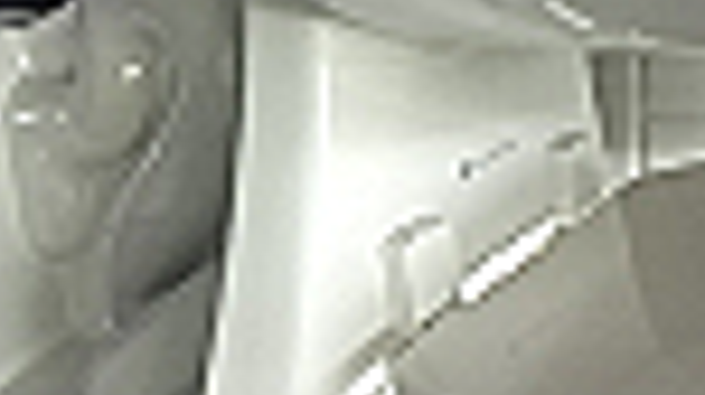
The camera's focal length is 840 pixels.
Say the depth of pixel column 192, row 14. No need to be exact.
=> 49 centimetres
hey which is further back, pixel column 32, row 333 or pixel column 117, row 4
=> Pixel column 32, row 333
Which is at less depth: pixel column 352, row 268 or pixel column 145, row 108?
=> Pixel column 352, row 268
What depth would a depth sensor at the camera report for pixel column 446, row 98? No need to be exact.
=> 38 centimetres
What is the distance between the camera and pixel column 108, row 145? No need to be exact.
=> 59 centimetres
